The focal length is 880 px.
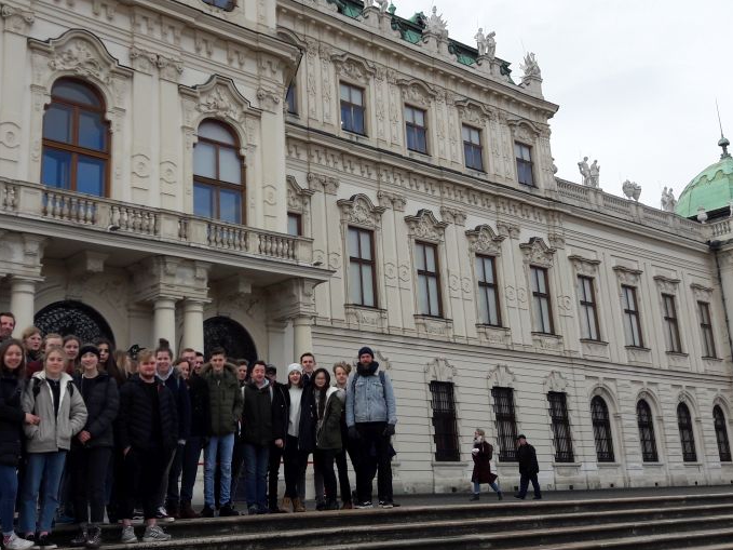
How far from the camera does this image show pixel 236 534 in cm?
987

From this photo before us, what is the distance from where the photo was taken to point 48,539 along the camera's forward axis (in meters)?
8.58

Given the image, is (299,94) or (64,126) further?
(299,94)

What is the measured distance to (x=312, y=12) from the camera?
2701 centimetres

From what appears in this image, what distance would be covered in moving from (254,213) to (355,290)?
6.54m

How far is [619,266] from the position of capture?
119 ft

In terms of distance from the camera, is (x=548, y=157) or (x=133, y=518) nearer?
(x=133, y=518)

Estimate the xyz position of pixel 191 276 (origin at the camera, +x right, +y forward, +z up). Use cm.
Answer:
(-354, 1771, -2)

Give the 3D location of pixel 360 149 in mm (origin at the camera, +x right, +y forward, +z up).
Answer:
(-206, 27074, 3865)

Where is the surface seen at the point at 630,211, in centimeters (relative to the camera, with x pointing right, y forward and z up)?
(1121, 3819, 274)

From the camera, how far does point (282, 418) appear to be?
39.7ft

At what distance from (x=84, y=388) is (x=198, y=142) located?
11530 millimetres

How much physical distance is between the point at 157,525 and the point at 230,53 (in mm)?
13992

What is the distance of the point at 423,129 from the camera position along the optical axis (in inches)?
1184

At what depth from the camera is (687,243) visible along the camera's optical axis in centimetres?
4034

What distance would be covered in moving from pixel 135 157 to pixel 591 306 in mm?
21406

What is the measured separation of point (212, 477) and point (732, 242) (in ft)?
118

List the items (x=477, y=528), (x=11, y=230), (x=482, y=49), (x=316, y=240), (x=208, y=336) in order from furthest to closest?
(x=482, y=49), (x=316, y=240), (x=208, y=336), (x=11, y=230), (x=477, y=528)

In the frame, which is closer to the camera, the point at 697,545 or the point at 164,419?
the point at 164,419

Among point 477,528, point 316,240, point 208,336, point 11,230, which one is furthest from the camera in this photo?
point 316,240

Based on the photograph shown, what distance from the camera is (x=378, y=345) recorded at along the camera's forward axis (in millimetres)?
25926

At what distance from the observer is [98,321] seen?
17475 mm

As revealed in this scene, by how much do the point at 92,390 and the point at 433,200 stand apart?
69.2 feet
